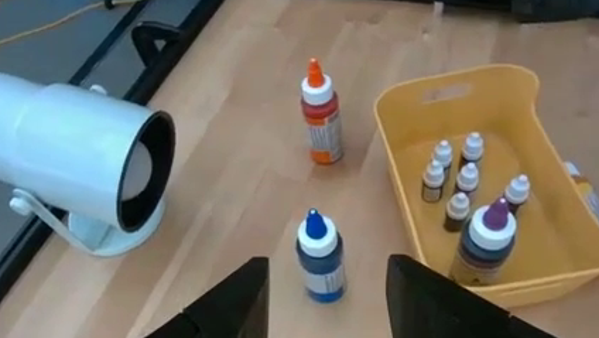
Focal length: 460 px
the point at <147, 245> to the point at <71, 77> straight line (feet) ... 6.4
sensor-to-point at <71, 77> distance (feet) ... 6.9
the point at <9, 62> or the point at <74, 149> farther away ... point at <9, 62>
distance between the point at <76, 17> and the point at <9, 62> (feet) ... 1.4
farther item, the point at <86, 304> vs the point at <92, 17> ... point at <92, 17>
excess range of the point at <76, 17> relative to the point at <147, 245> (feet) ... 6.5
the point at <92, 17> / the point at <74, 149> distance (feet) ... 7.9
